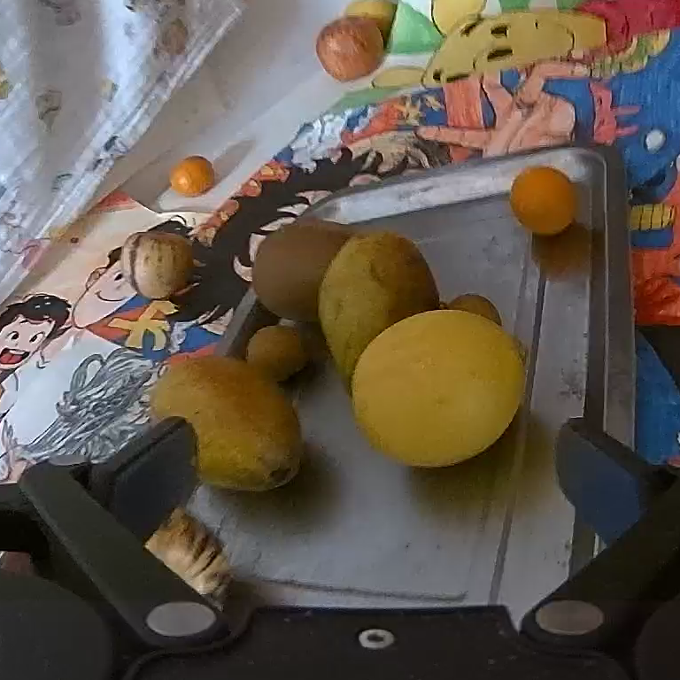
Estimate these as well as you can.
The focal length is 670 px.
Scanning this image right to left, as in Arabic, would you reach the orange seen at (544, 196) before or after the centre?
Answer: Before.
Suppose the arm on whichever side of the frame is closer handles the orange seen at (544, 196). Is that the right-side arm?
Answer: Yes.
